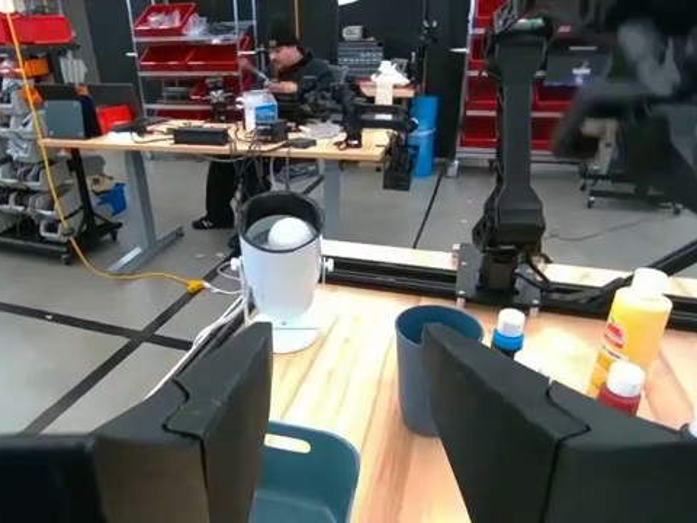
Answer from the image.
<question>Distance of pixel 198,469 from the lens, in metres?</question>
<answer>It's 0.06 metres away.</answer>
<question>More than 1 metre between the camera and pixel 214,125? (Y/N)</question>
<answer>Y</answer>
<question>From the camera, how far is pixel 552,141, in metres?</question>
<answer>0.38 metres.</answer>
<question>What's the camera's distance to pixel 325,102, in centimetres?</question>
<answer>Roughly 217 centimetres from the viewpoint.</answer>
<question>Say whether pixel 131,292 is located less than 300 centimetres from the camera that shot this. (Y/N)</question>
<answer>Y</answer>
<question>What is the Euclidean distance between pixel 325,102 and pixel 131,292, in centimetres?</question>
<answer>~141 centimetres</answer>
